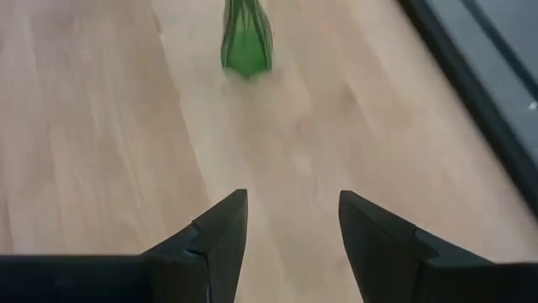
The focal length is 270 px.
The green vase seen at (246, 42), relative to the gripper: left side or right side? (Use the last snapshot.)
left
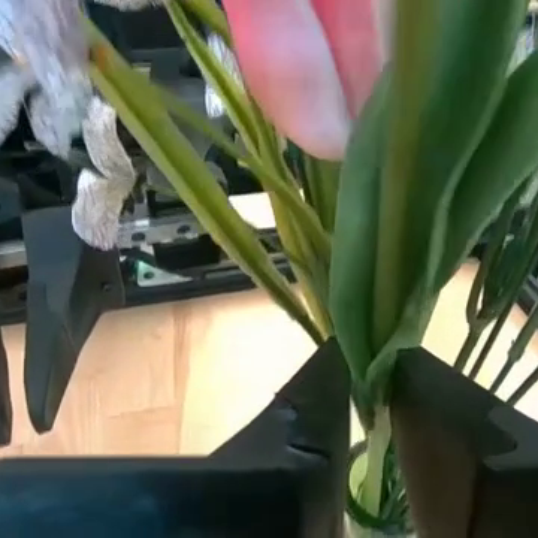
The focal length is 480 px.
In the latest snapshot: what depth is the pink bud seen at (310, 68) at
around 94 mm
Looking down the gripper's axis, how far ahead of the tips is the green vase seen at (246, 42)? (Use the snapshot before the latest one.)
around 205 mm
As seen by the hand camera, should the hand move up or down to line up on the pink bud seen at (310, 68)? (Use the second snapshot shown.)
up
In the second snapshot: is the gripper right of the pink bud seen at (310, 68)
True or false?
true
